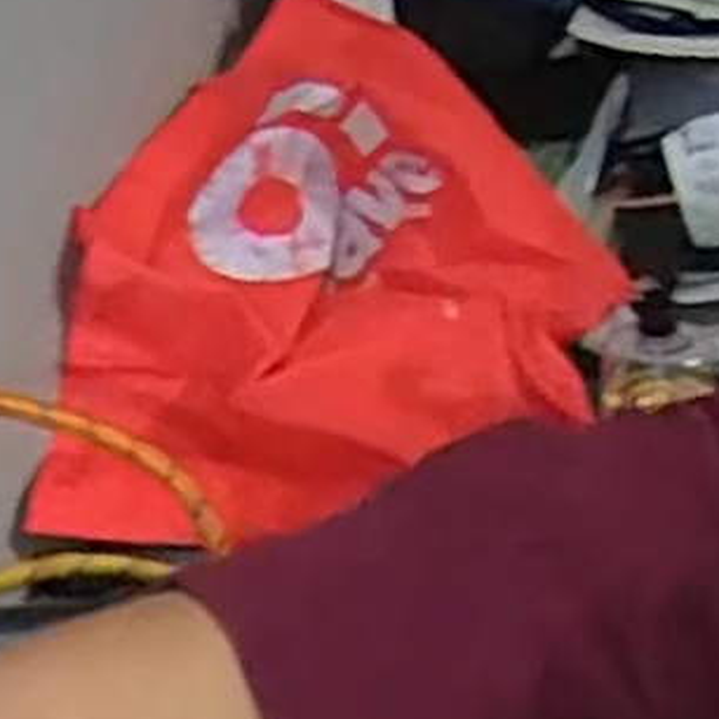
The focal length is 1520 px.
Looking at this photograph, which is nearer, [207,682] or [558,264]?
[207,682]

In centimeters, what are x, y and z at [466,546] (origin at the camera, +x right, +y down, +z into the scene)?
(2.0, 3.6, 29.1)

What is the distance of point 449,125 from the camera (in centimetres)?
119.1

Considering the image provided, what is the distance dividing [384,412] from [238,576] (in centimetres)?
78.3

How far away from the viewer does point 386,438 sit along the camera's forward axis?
1.051 meters

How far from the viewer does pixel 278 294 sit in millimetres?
1152

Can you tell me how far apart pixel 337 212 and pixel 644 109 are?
0.283 metres

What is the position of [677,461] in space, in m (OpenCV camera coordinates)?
(0.068, 0.022, 0.326)

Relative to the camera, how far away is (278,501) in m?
1.071

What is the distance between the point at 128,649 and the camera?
249 mm

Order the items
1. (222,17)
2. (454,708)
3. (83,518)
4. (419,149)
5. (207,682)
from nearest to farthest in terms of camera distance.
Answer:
(207,682)
(454,708)
(83,518)
(419,149)
(222,17)

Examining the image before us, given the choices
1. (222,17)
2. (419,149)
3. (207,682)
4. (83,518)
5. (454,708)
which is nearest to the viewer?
(207,682)

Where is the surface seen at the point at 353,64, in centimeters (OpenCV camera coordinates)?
(-0.5, -26.3, 134.9)

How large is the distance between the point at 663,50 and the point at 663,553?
1012 mm

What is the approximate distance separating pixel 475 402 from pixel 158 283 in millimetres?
245

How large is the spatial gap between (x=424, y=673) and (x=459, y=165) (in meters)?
0.919

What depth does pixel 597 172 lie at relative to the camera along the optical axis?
1.300 metres

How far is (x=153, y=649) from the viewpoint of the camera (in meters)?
0.252

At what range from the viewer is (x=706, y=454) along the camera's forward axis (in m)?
0.329

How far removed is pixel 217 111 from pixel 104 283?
190mm

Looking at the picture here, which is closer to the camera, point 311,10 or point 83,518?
point 83,518

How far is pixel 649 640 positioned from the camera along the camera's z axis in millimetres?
305

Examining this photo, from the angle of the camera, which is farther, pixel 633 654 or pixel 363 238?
pixel 363 238
